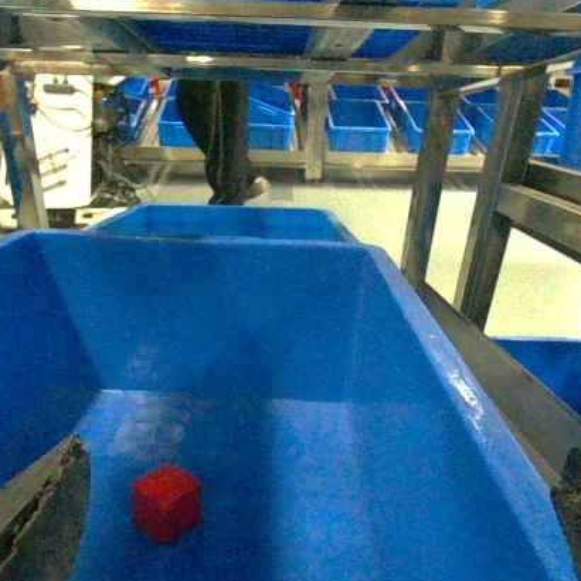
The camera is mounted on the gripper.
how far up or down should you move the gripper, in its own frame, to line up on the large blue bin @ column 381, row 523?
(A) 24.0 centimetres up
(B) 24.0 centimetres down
(B) 24.0 centimetres down
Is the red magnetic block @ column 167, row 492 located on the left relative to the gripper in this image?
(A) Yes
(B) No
(A) Yes
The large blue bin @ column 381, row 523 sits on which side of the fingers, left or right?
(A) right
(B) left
(A) right
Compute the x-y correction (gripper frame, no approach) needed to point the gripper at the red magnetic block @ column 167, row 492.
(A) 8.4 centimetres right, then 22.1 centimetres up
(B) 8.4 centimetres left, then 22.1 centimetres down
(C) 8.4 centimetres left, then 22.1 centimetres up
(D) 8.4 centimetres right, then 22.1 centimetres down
(B) 8.4 centimetres left, then 22.1 centimetres down
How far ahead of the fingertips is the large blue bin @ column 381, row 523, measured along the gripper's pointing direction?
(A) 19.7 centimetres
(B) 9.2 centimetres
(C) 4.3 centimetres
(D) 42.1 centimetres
(A) 19.7 centimetres
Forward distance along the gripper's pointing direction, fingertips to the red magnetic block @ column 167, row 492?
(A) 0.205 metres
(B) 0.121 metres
(A) 0.205 metres
